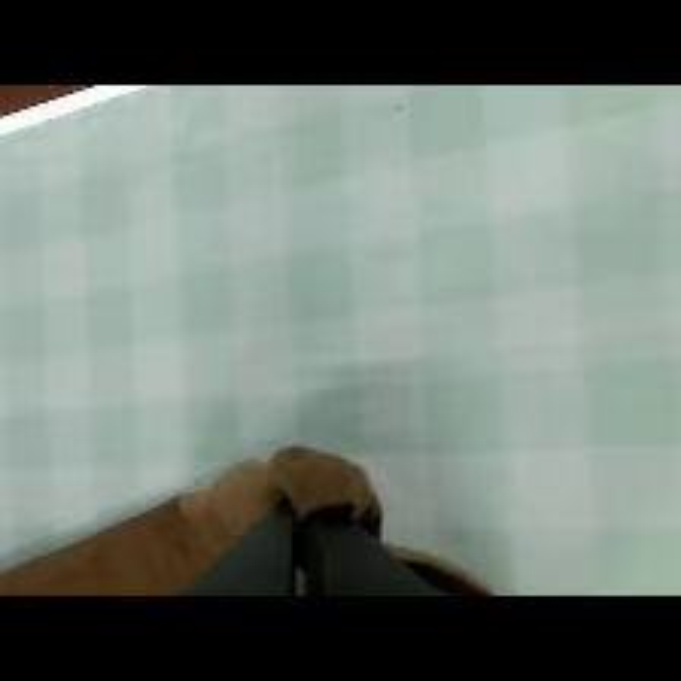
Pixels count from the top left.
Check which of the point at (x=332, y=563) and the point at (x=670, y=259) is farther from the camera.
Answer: the point at (x=670, y=259)
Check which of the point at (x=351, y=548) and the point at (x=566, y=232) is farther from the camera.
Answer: the point at (x=566, y=232)
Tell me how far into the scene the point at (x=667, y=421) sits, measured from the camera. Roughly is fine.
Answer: roughly 13 inches
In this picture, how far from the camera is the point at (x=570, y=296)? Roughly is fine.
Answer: roughly 13 inches
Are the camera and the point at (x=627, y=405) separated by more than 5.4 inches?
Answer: yes
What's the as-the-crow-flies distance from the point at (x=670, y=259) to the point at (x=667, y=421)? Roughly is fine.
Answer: roughly 3 inches
